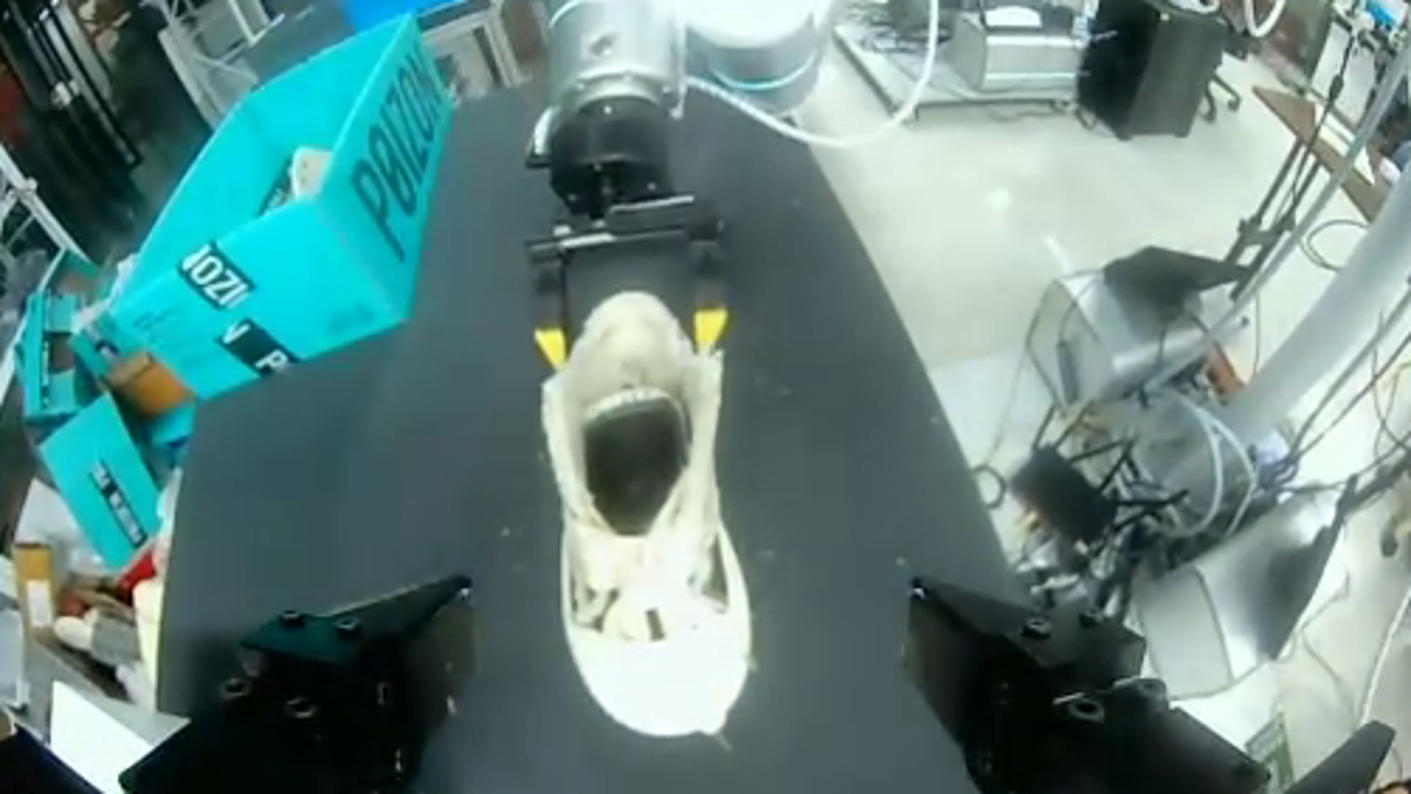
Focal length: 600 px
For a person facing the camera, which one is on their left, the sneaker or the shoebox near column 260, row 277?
The sneaker.
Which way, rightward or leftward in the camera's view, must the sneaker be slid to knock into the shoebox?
Leftward.
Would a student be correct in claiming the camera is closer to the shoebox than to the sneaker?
No.
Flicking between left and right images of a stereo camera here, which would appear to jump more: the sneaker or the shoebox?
The sneaker.
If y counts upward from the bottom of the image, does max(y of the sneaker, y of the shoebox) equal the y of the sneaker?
No.
